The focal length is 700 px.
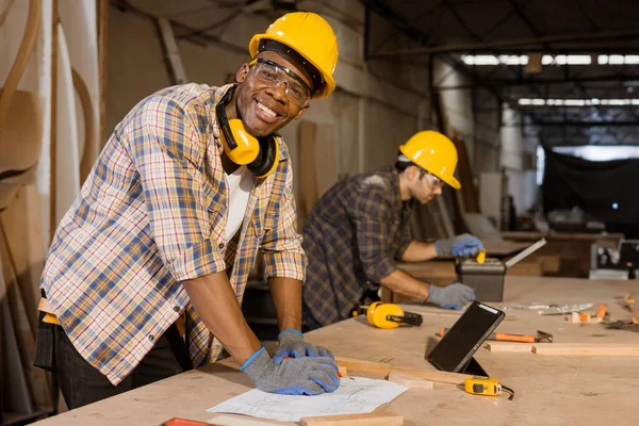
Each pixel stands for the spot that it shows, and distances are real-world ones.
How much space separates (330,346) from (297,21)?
102 cm

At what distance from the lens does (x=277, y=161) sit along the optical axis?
6.71 feet

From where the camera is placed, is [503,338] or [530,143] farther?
[530,143]

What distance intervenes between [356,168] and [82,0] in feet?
20.1

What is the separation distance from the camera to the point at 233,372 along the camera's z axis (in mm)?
1913

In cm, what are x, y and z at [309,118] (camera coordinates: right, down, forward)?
(-12, -109, 813)

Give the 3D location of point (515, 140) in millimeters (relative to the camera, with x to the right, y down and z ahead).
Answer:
(6578, -2442, 23531)

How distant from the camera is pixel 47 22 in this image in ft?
11.8

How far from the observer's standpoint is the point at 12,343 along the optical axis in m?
3.45

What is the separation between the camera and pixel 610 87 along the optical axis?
18516 mm

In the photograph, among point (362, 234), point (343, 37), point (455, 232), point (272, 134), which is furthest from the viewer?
point (455, 232)

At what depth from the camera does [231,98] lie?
6.42ft

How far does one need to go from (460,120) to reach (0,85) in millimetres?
13161

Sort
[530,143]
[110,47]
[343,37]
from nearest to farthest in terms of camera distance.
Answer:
[110,47] < [343,37] < [530,143]

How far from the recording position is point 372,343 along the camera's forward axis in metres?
2.35

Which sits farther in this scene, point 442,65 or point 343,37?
point 442,65

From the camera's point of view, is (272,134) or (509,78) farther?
(509,78)

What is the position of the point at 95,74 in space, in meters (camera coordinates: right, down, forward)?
(-1.25, -0.77, 3.92)

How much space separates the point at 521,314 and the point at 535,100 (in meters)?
18.8

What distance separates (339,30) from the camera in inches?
356

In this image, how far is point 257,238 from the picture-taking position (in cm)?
219

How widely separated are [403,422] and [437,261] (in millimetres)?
4744

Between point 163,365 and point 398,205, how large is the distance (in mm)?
1783
